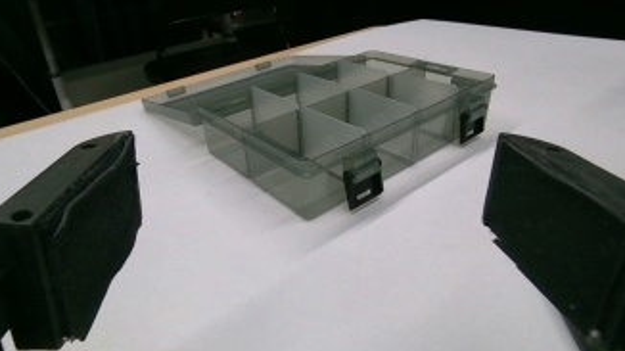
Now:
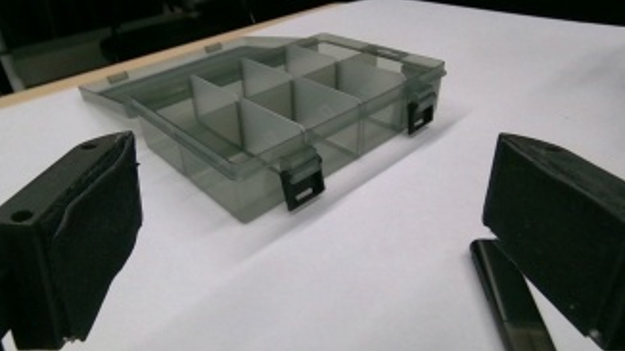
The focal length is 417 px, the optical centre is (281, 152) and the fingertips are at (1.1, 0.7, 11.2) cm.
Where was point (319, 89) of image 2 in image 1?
[374, 98]
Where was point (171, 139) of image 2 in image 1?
[238, 142]
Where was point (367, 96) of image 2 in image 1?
[421, 105]
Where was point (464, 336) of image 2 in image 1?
[530, 326]
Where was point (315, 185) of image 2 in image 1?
[374, 186]
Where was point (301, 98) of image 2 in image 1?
[356, 108]
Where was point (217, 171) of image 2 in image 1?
[286, 170]
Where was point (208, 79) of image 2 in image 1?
[268, 90]
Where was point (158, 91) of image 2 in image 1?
[217, 102]
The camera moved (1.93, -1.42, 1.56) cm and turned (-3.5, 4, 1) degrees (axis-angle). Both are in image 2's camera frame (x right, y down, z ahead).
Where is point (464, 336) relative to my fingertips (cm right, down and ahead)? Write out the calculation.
Match in image 1: (530, 326)
Lens distortion: small
Without the rotation = (530, 326) rotated by (3.5, -4, -1) degrees = (490, 287)
Shift in y = 287 - 336 = -49 px
Pixels from centre = 287 - 152 = 135 px
Depth = (focal length * move down - pixels from centre * move ahead) / shift = (417 * (-1.42) - 135 * 1.56) / (-49) = (-592.14 - 210.6) / (-49) = -802.74 / (-49) = 16.4 cm
Right of the camera = (x - centre x) * depth / focal length = (464 - 281) * 16.4 / 417 = 7.2 cm
Down from the camera = (y - centre y) * depth / focal length = (336 - 152) * 16.4 / 417 = 7.2 cm
From the fingertips = (right, down, depth) - fingertips = (7.2, 7.2, 16.4) - (1.1, 0.7, 11.2) = (6.1, 6.5, 5.2) cm
Between the fingers? no
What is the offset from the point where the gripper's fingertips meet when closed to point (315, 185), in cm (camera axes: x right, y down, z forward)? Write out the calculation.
Match in image 1: (374, 186)
Lens distortion: small
Without the rotation = (374, 186) rotated by (3.5, -4, -1) degrees = (344, 159)
Shift in x = 344 - 315 = 29 px
Pixels from centre = 344 - 281 = 63 px
Depth = (focal length * move right - pixels from centre * move ahead) / shift = (417 * 1.93 - 63 * 1.56) / 29 = (804.81 - 98.28) / 29 = 706.53 / 29 = 24.4 cm
Right of the camera = (x - centre x) * depth / focal length = (315 - 281) * 24.4 / 417 = 2.0 cm
Down from the camera = (y - centre y) * depth / focal length = (185 - 152) * 24.4 / 417 = 1.9 cm
From the fingertips = (right, down, depth) - fingertips = (2.0, 1.9, 24.4) - (1.1, 0.7, 11.2) = (0.9, 1.2, 13.2) cm
Between the fingers? no
